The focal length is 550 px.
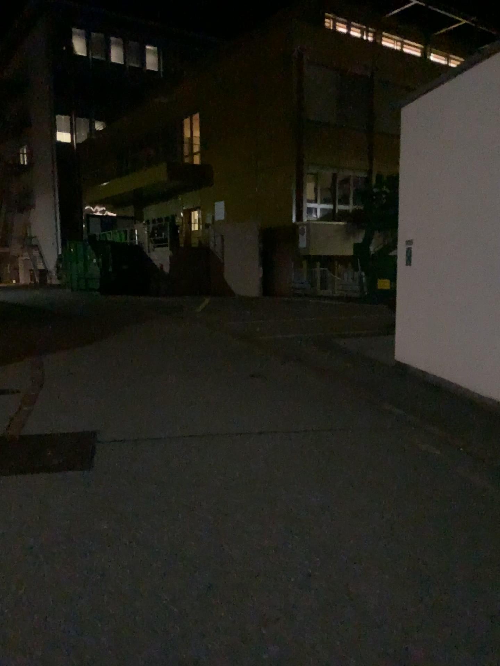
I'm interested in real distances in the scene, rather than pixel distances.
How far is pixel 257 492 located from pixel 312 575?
0.92 meters

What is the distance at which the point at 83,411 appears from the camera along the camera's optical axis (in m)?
4.94

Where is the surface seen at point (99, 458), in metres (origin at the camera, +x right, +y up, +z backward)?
(-1.06, -0.93, -3.88)

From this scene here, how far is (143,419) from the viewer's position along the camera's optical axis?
15.5 ft

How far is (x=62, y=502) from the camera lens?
10.5ft

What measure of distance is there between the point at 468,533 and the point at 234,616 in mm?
1460

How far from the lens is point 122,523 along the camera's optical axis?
2975mm

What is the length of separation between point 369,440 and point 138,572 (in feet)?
7.83

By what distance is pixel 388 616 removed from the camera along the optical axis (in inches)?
89.3

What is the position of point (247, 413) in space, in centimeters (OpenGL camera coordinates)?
(-1, -79, -491)

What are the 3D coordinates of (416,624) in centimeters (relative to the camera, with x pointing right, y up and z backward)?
(68, -121, -223)

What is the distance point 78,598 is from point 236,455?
1798 mm

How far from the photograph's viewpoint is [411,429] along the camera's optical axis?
4652 mm

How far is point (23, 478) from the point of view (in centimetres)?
354

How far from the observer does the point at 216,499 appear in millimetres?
3293

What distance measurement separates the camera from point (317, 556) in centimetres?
269

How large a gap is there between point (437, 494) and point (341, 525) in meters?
0.81
